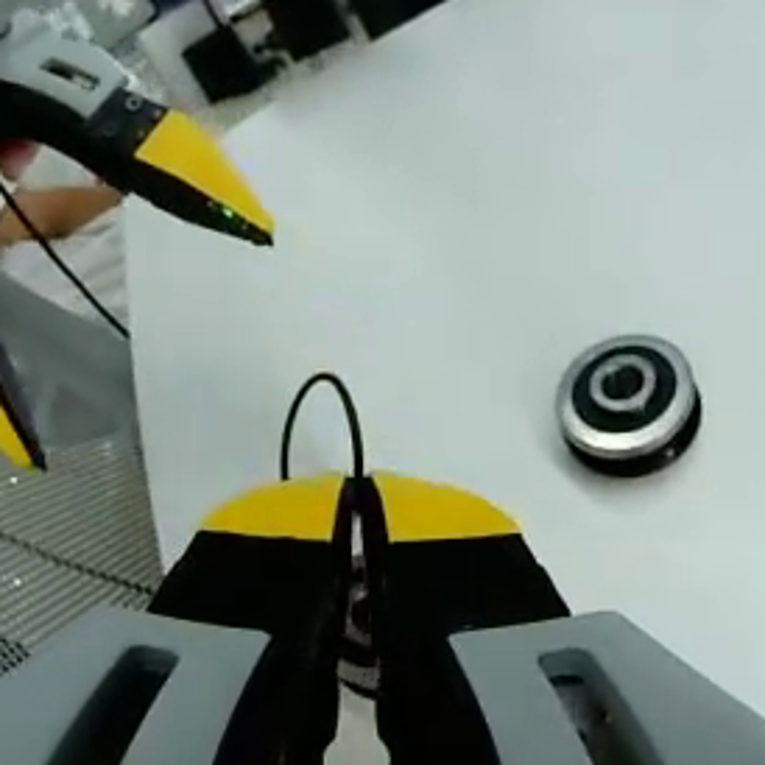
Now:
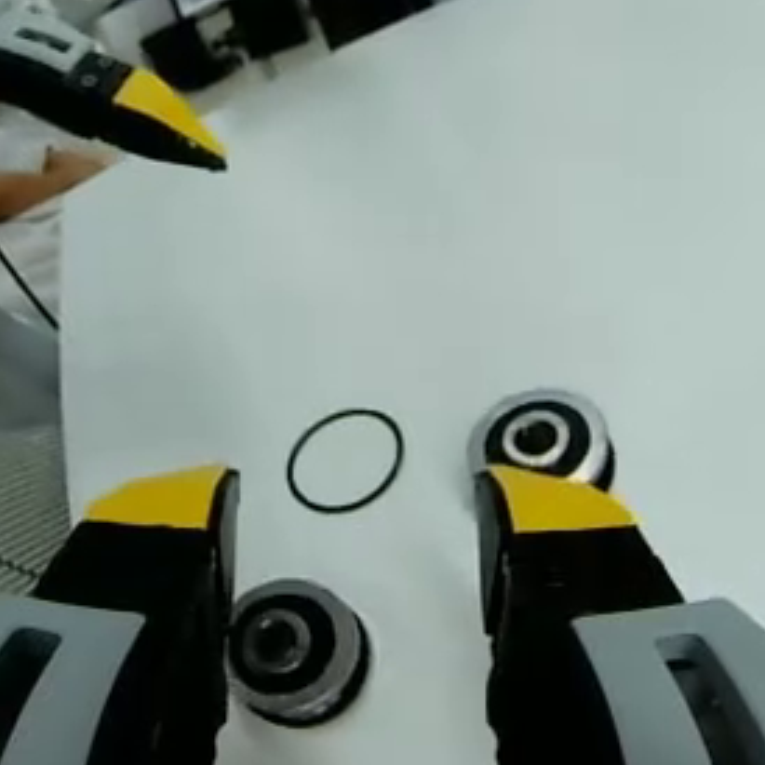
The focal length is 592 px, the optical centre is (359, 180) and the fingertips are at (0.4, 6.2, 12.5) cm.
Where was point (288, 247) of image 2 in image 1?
[353, 234]
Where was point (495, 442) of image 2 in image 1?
[582, 391]
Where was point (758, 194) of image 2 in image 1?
out of view
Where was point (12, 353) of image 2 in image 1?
[85, 353]
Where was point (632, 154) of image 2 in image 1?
[682, 111]
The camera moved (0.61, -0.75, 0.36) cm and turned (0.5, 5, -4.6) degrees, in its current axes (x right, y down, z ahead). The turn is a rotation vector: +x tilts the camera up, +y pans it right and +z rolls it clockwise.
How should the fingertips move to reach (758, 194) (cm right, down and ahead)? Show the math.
Same point in image 1: out of view, so can't triangulate
Estimated depth ≈ 23.1 cm
Right of the camera ≈ 18.6 cm
Down from the camera ≈ 0.6 cm
Offset = (right, down, depth) - fingertips = (18.6, 0.6, 23.1) - (0.4, 6.2, 12.5) = (18.2, -5.6, 10.6) cm
Between the fingers? no
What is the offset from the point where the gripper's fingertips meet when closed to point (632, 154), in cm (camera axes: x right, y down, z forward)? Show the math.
Same point in image 1: (682, 111)
Lens distortion: too large to triangulate
Estimated depth ≈ 29.4 cm
Right of the camera ≈ 14.7 cm
Down from the camera ≈ -1.4 cm
Offset = (right, down, depth) - fingertips = (14.7, -1.4, 29.4) - (0.4, 6.2, 12.5) = (14.3, -7.6, 16.9) cm
Between the fingers? no
